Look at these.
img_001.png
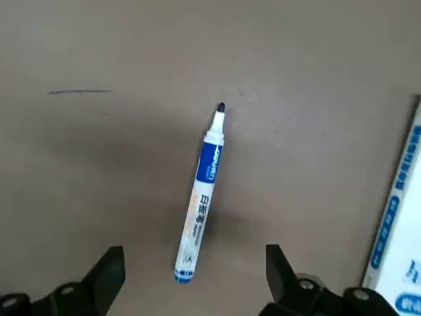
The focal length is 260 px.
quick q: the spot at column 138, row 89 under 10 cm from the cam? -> No
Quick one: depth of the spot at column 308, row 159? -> 19.3 cm
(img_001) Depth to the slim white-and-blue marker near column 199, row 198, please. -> 18.5 cm
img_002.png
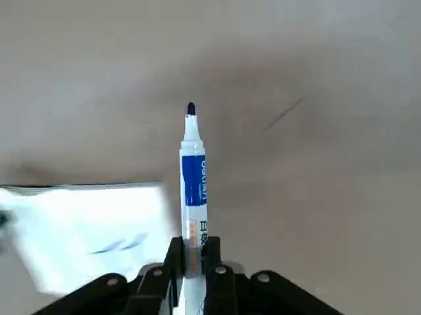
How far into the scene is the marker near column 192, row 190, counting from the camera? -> 13.1 cm
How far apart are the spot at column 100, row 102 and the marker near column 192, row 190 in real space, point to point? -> 18.1 cm
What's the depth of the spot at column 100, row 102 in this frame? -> 25.9 cm
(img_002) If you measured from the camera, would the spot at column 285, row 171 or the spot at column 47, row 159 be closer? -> The spot at column 285, row 171
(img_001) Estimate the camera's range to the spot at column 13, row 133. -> 19.0 cm
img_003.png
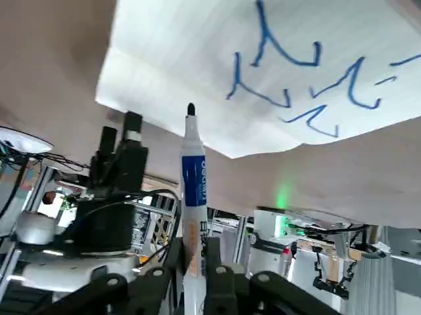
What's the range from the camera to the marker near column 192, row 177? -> 13.3 cm
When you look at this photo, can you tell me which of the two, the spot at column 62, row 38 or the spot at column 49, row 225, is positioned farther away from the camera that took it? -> The spot at column 49, row 225
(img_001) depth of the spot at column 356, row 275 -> 20.3 cm
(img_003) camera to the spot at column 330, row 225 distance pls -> 92.5 cm
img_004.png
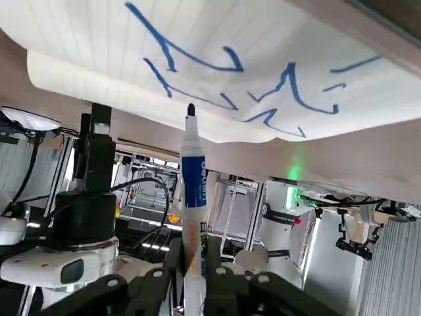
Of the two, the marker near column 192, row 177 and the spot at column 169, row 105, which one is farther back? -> The spot at column 169, row 105
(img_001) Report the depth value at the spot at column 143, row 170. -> 19.4 cm
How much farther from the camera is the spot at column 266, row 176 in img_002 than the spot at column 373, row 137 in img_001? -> 4.9 cm
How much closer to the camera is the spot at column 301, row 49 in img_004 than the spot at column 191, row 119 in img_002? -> 3.5 cm
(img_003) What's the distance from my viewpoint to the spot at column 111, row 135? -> 38.0 cm
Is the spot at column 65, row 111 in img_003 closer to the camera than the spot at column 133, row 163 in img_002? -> No
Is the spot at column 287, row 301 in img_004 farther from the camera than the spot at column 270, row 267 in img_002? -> No
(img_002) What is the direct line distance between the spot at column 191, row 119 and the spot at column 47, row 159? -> 26.8 cm
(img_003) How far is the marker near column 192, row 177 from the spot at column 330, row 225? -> 93.9 cm
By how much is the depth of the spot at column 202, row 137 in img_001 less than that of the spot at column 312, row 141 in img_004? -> 6.4 cm
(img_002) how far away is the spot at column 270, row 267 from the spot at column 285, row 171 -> 12.3 cm
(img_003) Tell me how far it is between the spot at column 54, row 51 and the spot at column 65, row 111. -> 18.2 cm
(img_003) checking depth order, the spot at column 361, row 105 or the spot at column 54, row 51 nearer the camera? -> The spot at column 361, row 105
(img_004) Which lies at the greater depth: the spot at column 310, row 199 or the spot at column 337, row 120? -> The spot at column 310, row 199
